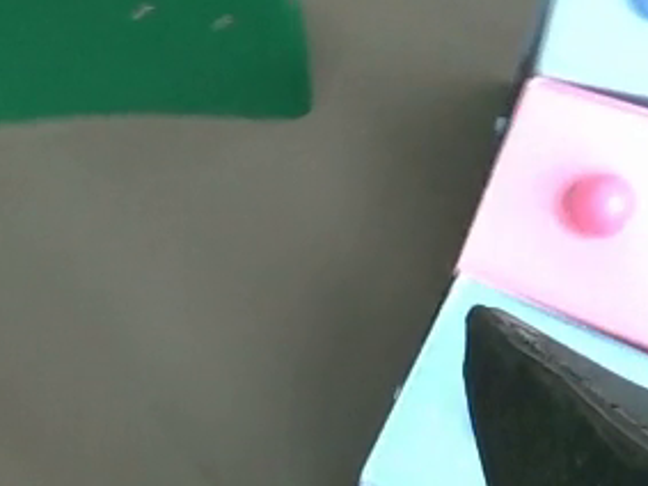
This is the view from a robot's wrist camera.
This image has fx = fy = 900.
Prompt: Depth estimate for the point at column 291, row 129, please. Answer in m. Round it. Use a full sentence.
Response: The z-distance from the camera to the point at column 291, row 129 is 0.49 meters.

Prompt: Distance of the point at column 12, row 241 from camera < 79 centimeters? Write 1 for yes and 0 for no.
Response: 1

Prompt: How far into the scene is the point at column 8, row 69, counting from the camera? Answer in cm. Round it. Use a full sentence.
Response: The point at column 8, row 69 sits 42 centimeters from the camera.

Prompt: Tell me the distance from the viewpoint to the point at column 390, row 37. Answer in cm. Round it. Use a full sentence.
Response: From where the picture was taken, the point at column 390, row 37 is about 50 centimeters away.

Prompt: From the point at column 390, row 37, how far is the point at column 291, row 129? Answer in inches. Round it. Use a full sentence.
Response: The point at column 390, row 37 and the point at column 291, row 129 sit about 3 inches from each other.

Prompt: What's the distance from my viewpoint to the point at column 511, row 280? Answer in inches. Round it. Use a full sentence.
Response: The point at column 511, row 280 has a depth from the camera of 12 inches.

